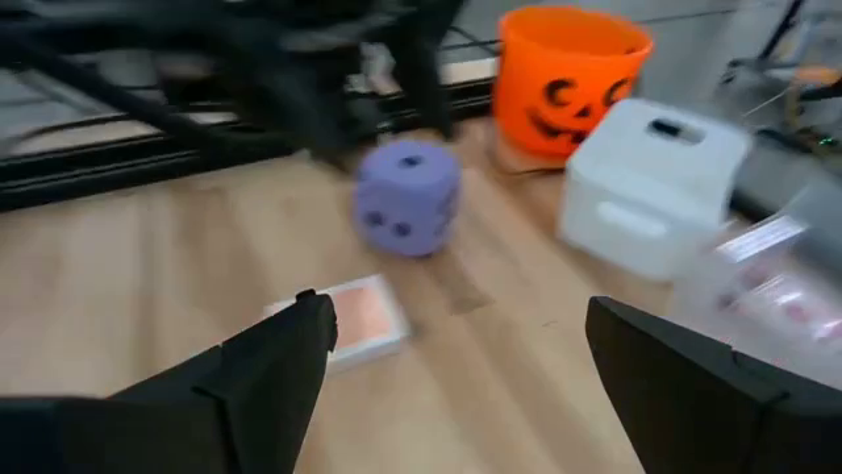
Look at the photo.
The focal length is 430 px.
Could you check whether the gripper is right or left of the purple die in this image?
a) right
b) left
a
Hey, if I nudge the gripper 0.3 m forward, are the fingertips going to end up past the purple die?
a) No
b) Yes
b
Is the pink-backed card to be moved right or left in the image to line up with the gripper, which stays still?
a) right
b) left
a
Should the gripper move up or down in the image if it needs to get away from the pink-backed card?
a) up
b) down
a
